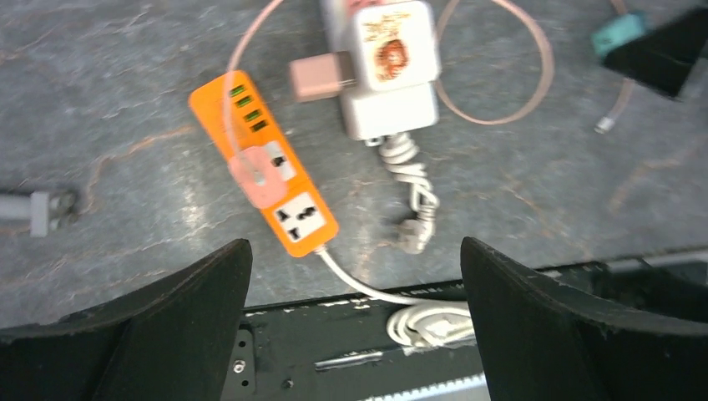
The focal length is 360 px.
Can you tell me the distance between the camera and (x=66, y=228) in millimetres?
288

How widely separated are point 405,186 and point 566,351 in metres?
0.294

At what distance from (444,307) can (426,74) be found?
22.7 cm

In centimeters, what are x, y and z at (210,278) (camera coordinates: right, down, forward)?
(-4.5, 2.3, 10.8)

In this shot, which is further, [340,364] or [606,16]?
[606,16]

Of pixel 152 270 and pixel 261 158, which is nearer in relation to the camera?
pixel 261 158

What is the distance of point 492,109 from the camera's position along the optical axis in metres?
0.377

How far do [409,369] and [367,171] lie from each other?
220 millimetres

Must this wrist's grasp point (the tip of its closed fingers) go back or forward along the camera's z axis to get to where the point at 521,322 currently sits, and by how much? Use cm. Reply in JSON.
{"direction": "back", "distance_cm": 5.6}

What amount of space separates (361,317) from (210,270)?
0.284 m

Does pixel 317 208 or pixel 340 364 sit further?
pixel 340 364

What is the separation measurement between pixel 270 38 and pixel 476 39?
0.202 metres

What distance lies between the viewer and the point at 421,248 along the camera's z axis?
1.151 feet

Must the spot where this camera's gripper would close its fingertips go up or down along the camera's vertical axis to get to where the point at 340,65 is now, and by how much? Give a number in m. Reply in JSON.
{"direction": "up", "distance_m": 0.116}

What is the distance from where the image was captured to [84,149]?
11.20 inches

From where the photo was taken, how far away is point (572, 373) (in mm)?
72

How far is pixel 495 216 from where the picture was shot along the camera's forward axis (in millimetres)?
398

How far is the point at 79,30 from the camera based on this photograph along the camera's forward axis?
27.2 cm

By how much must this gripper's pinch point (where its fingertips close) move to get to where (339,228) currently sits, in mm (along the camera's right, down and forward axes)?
(-18, 7, 202)

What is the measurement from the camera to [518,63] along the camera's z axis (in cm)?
37.8

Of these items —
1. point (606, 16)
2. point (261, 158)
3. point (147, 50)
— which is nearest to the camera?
point (261, 158)

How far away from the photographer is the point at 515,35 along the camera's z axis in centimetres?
37.2

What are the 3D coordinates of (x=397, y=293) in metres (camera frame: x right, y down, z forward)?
(0.040, 0.096, 0.379)

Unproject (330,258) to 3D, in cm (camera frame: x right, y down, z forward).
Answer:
(-2.8, 5.4, 34.4)

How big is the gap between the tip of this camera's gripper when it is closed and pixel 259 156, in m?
0.142

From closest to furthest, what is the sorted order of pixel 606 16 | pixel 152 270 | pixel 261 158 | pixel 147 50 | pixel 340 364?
pixel 261 158
pixel 147 50
pixel 152 270
pixel 340 364
pixel 606 16

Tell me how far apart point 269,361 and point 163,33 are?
304 millimetres
